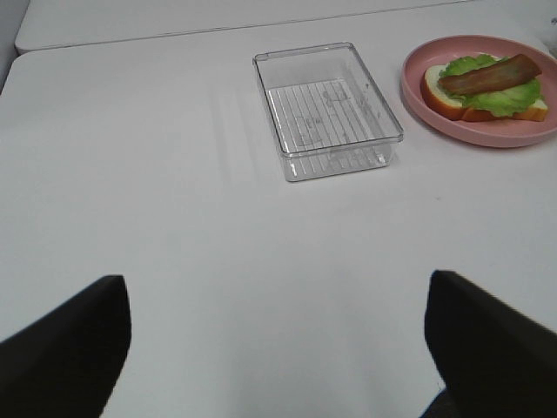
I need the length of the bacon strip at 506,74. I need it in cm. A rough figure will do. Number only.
12
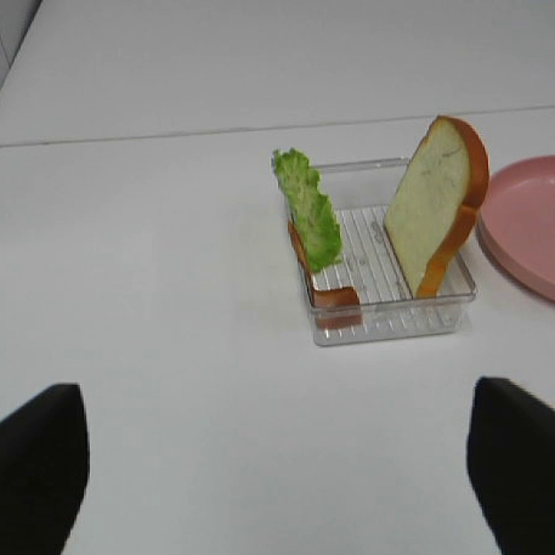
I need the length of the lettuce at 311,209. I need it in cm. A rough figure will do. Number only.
11
